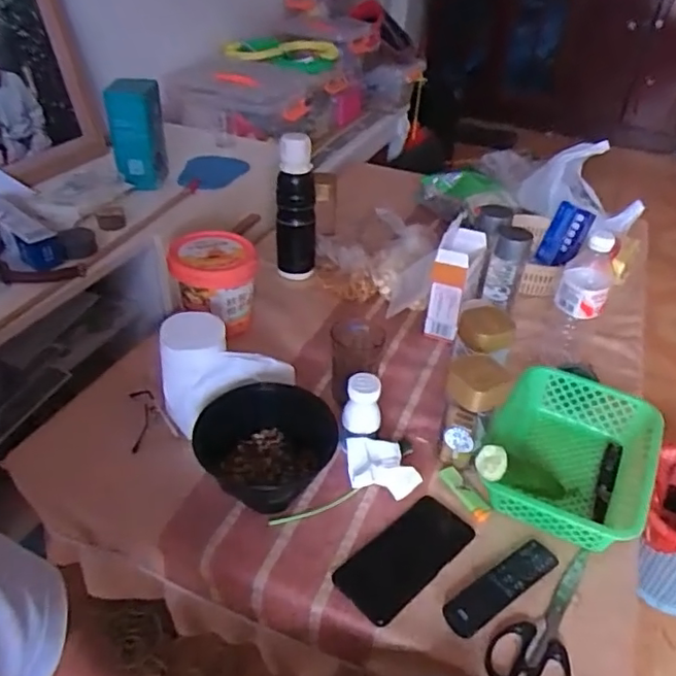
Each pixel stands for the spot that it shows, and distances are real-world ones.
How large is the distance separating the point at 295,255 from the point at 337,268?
79mm

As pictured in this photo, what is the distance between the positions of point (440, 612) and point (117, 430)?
1.519 feet

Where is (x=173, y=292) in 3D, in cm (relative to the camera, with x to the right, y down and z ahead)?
(-31.6, -8.8, 115.1)

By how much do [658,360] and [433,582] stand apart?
134.0cm

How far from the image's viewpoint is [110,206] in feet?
3.404

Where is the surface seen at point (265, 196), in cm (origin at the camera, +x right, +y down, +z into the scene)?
(-15.3, -29.9, 126.3)

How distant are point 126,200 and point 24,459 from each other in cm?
52.9

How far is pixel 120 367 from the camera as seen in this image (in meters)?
0.868

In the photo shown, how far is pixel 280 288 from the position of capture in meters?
1.102

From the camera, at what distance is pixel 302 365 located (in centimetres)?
90.9

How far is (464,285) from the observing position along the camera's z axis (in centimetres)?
91.8

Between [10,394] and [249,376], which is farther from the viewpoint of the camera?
[10,394]

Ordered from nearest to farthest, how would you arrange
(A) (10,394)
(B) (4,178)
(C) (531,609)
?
(C) (531,609) < (A) (10,394) < (B) (4,178)

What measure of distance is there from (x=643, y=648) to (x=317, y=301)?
2.674 ft

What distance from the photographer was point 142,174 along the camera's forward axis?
3.748 ft

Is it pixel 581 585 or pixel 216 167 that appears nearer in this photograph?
pixel 581 585

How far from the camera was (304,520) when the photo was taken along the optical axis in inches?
26.99

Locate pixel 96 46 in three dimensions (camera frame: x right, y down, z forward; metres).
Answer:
(-0.568, -0.684, 1.408)

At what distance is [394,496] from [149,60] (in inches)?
52.78

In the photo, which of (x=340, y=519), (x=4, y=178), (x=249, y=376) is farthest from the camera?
(x=4, y=178)

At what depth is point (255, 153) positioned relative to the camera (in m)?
1.320

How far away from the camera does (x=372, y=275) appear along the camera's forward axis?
3.513 feet

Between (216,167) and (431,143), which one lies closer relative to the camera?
(216,167)
